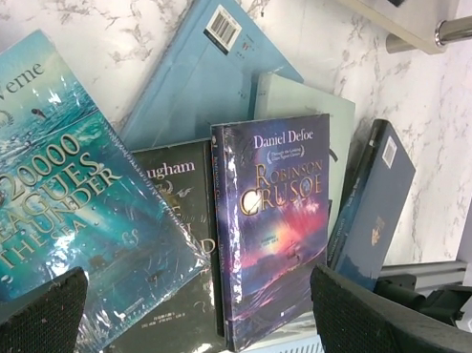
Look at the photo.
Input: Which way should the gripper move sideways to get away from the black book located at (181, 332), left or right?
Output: right
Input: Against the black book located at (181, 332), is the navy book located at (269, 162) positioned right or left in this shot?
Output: right
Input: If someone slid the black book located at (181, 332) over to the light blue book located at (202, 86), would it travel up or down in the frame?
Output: up
